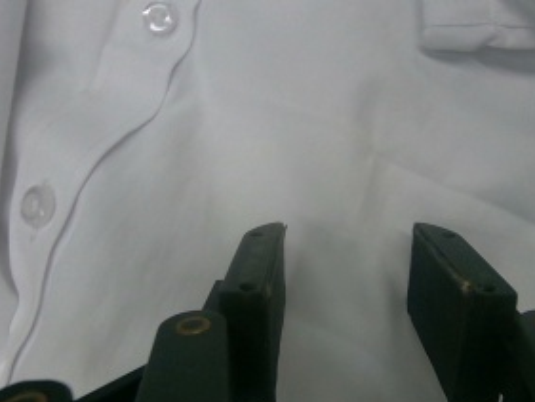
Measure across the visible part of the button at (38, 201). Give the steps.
Actual span ~ 1.3 cm
Edge pixels: (38, 185), (38, 227)
Apparent span = 227 - 185 = 42 px
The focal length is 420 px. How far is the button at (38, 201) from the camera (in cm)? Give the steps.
Distance = focal length * actual span / apparent span = 420 * 1.3 / 42 = 13.0 cm
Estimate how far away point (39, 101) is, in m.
0.13
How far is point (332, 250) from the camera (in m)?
0.10
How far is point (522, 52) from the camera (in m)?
0.10
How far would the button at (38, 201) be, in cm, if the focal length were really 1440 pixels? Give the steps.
Distance = focal length * actual span / apparent span = 1440 * 1.3 / 42 = 44.6 cm
